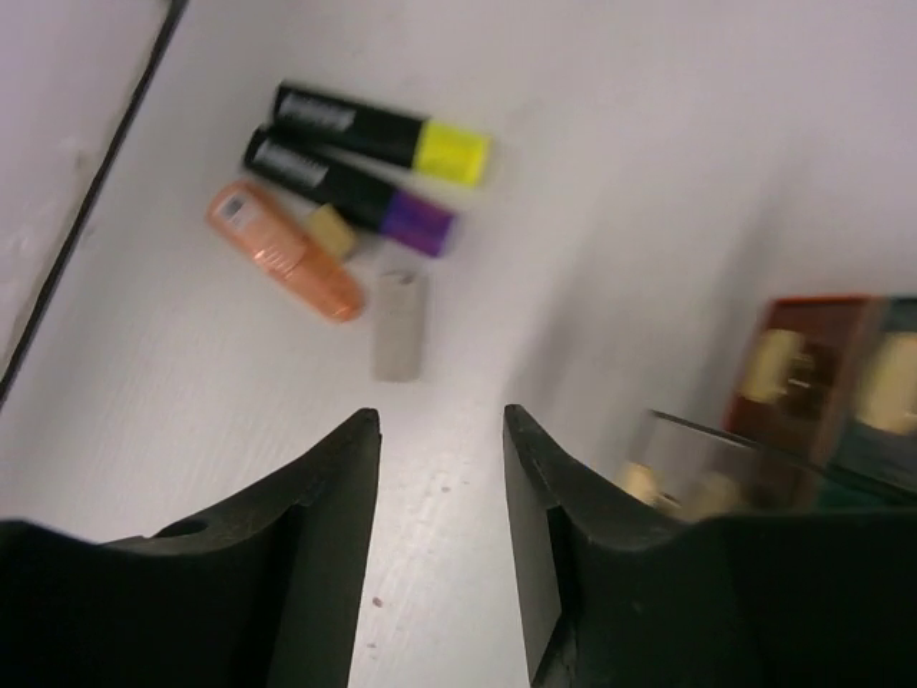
Input: Looking at this photo, which side of the orange translucent marker at column 244, row 211 holds the purple cap at column 416, row 222, left or right?
Output: right
Input: On the horizontal interval spanning the centers of the orange translucent marker at column 244, row 211 and the yellow cap at column 450, row 154, which end, left or right, is the orange translucent marker at column 244, row 211 at?
Output: left
